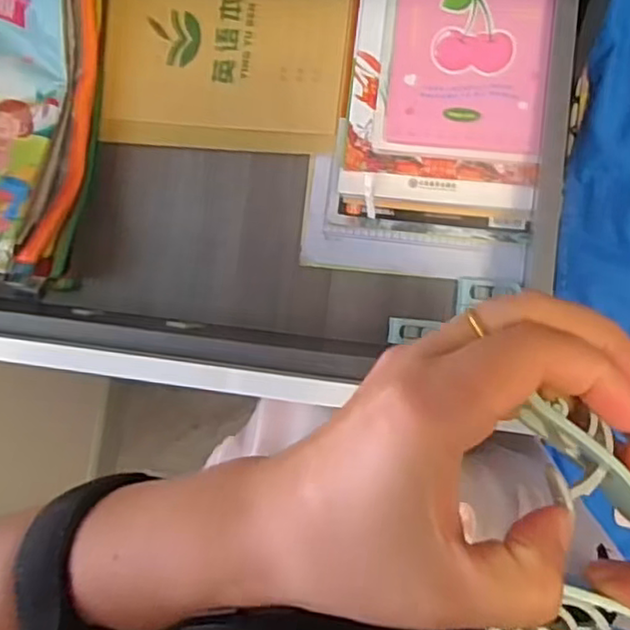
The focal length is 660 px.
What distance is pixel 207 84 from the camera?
25.87 inches

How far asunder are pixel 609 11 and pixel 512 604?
691 mm

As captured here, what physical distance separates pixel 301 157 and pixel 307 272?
0.11m

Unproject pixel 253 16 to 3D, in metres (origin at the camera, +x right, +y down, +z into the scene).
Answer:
(-0.059, -0.296, 0.635)

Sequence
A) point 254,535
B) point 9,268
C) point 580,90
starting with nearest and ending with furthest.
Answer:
1. point 254,535
2. point 9,268
3. point 580,90

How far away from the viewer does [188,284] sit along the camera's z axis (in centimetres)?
67.3

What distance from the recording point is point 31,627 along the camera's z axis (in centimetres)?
23.9

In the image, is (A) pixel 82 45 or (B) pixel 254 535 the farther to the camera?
(A) pixel 82 45

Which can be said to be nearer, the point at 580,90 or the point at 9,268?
the point at 9,268

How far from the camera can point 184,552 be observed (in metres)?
0.22

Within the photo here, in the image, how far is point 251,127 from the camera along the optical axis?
2.135 feet

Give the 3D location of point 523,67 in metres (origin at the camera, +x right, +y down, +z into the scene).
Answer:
(0.168, -0.199, 0.494)

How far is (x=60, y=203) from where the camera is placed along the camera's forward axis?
65.1 cm

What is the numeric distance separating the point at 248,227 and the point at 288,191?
0.177 ft

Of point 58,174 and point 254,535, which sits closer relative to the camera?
point 254,535

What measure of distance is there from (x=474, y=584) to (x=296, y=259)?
19.11 inches

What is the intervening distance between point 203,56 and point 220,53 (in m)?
0.02

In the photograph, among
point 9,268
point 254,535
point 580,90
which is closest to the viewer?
point 254,535

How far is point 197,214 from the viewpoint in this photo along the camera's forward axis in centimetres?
67.4

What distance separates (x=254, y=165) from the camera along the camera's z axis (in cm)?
65.9

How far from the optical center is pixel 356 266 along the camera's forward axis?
0.63 meters

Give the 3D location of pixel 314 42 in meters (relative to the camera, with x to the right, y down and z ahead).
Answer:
(0.000, -0.263, 0.613)

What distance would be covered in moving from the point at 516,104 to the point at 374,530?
416 mm
